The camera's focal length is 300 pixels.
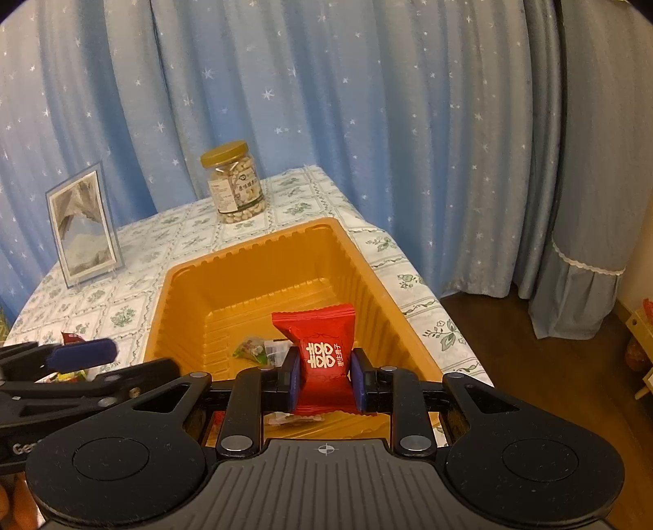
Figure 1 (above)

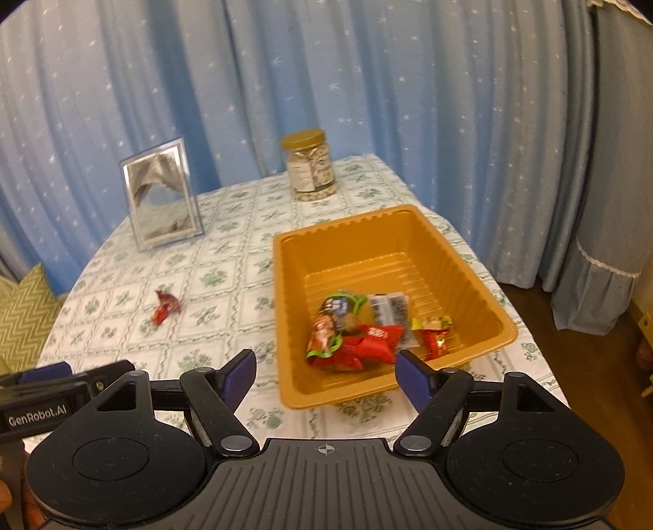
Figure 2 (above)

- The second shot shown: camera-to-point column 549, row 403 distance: 6.1 cm
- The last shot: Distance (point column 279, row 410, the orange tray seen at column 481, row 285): 24.0 cm
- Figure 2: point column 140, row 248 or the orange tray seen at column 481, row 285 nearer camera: the orange tray seen at column 481, row 285
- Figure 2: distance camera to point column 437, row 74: 72.4 cm
